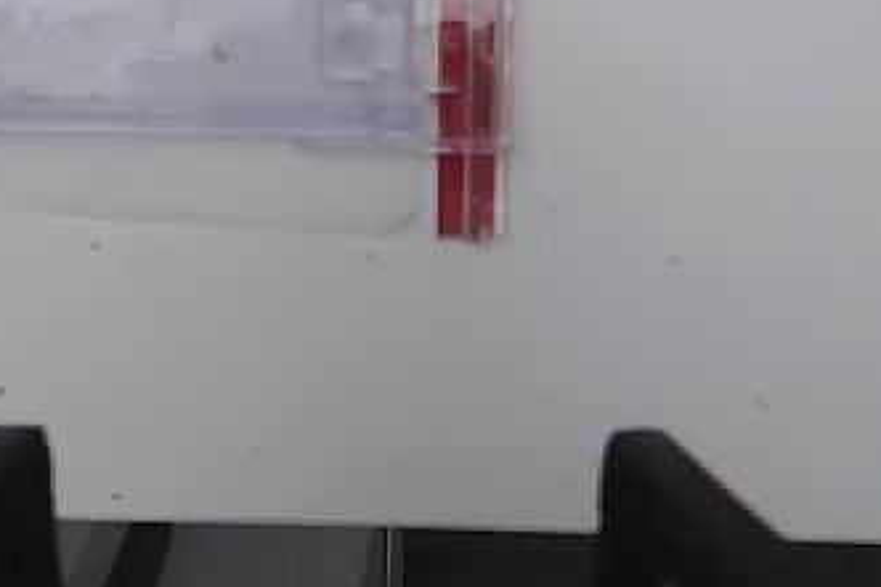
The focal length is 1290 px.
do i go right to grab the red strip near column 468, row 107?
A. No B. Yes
B
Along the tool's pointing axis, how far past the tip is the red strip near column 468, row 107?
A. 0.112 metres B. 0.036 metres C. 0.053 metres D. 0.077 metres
A
